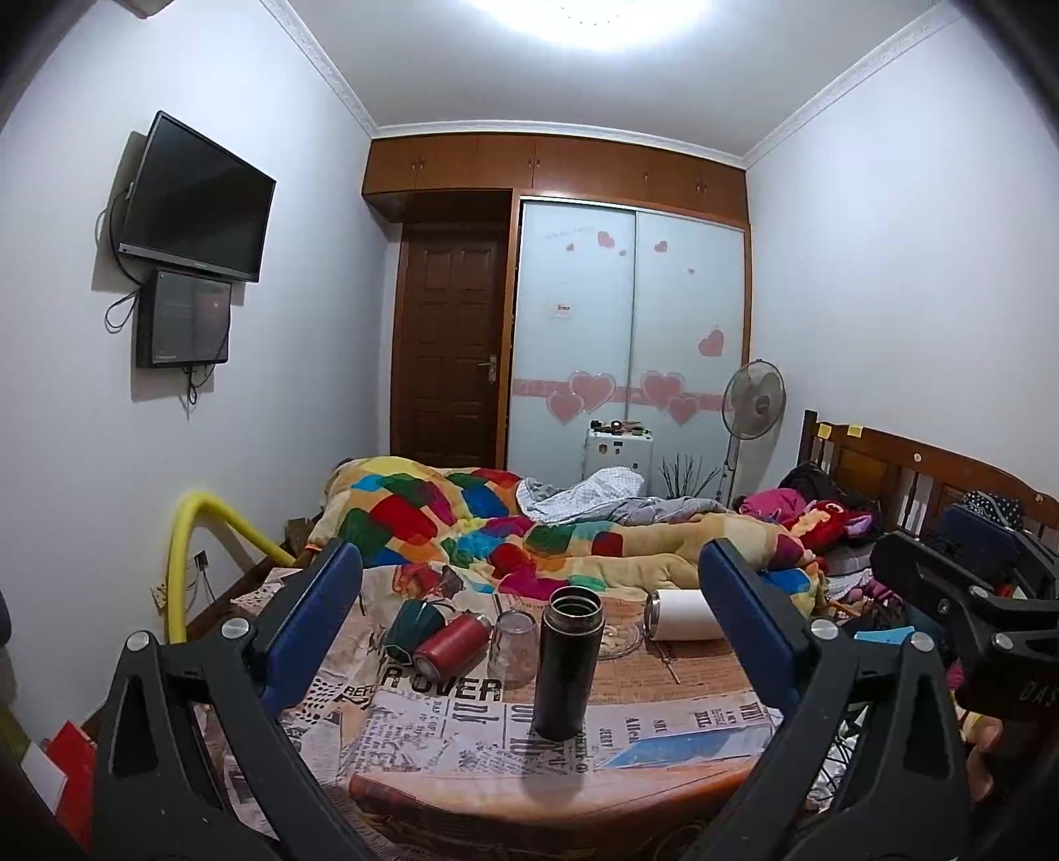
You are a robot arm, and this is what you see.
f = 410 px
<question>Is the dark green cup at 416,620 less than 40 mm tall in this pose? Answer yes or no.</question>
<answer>No.</answer>
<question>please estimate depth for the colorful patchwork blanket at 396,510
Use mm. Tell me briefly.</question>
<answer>987 mm, roughly.</answer>
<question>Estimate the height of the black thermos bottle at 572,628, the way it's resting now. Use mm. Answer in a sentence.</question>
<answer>It stands 203 mm high.</answer>
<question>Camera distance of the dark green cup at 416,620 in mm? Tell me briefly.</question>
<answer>519 mm from the camera.</answer>
